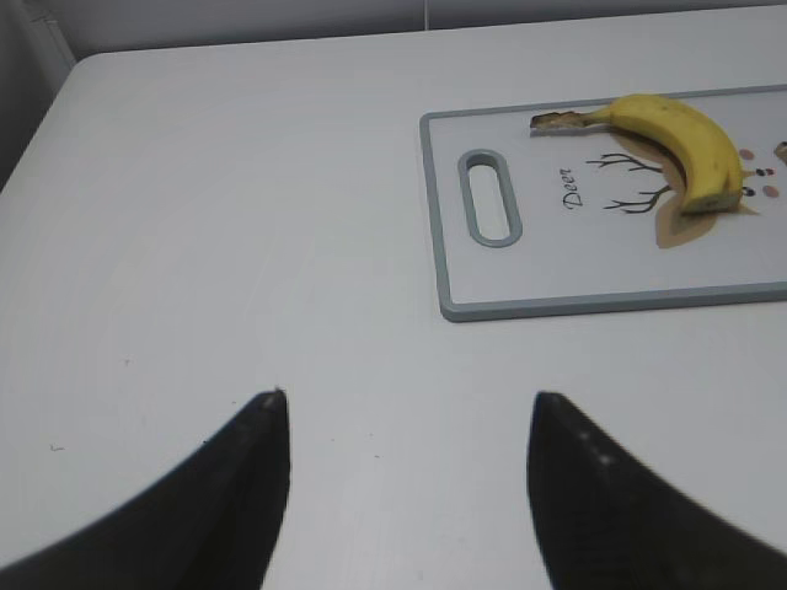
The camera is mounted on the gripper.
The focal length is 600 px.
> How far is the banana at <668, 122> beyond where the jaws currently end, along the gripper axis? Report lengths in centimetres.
38.9 centimetres.
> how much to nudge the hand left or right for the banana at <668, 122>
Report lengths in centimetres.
Right: 20.8 centimetres.
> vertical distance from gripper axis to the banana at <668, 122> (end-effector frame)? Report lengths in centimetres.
Up: 1.8 centimetres.
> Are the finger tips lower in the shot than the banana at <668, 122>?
Yes.
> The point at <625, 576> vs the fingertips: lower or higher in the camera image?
Lower.
